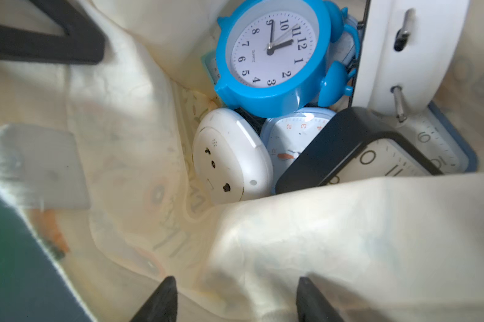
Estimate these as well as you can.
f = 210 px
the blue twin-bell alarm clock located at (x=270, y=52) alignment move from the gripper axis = right by 2.3 cm; up by 9.6 cm
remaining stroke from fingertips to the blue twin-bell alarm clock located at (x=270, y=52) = 11.4 cm
